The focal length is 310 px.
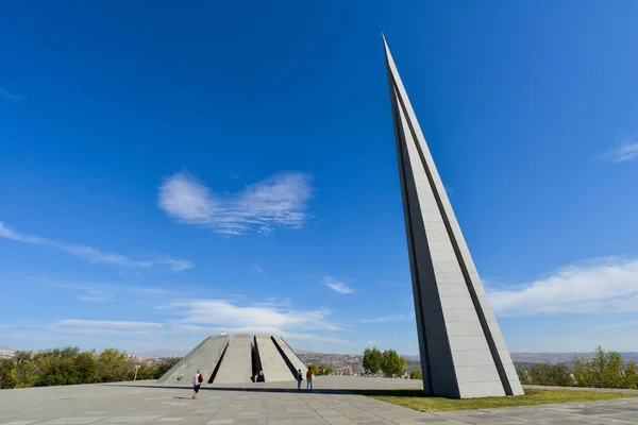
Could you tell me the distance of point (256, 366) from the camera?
149 feet

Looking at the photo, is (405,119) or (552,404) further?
(405,119)

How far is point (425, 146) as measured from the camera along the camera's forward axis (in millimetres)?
24172

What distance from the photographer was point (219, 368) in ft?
124

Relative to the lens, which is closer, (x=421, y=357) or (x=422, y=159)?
(x=421, y=357)

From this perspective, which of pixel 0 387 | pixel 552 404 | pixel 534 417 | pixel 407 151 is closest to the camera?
pixel 534 417

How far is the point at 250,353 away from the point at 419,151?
36299 millimetres

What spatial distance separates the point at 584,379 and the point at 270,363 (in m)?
42.6

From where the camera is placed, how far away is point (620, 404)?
12680 mm

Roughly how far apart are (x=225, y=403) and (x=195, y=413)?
12.7ft

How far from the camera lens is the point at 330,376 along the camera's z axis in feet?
141

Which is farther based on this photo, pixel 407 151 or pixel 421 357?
pixel 407 151

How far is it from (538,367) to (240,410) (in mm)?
63694

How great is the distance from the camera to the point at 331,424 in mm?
10062

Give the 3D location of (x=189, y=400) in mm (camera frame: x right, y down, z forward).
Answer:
(-7680, 11157, 18422)

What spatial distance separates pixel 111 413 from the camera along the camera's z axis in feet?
43.2

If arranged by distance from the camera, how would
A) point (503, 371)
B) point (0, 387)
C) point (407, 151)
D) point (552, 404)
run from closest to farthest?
point (552, 404) → point (503, 371) → point (407, 151) → point (0, 387)

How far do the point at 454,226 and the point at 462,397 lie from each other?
9.86m

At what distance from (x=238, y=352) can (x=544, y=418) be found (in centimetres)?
4059

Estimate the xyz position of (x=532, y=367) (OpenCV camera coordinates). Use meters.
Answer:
(41.67, 30.24, 60.56)

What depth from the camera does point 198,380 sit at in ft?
61.0

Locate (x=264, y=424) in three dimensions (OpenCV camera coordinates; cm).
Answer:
(-182, 703, 1027)

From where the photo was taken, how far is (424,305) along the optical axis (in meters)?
19.1
